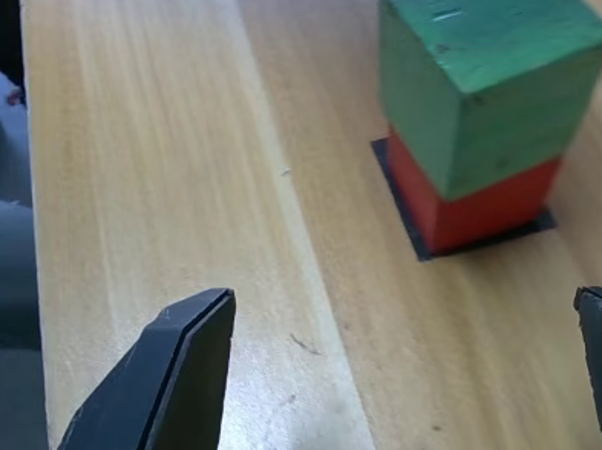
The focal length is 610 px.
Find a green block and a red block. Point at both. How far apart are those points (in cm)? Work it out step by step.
Green block: pixel (495, 51), depth ≈ 13.8 cm
Red block: pixel (448, 225), depth ≈ 18.6 cm
Difference across the image ≈ 3.6 cm
Depth difference = 18.6 − 13.8 = 4.8 cm
Total distance = √(difference across the image² + depth difference²) = √(3.6² + 4.8²) = 6.0 cm
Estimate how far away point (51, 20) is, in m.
0.26
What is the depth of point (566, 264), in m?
0.20
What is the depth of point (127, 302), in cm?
19.6
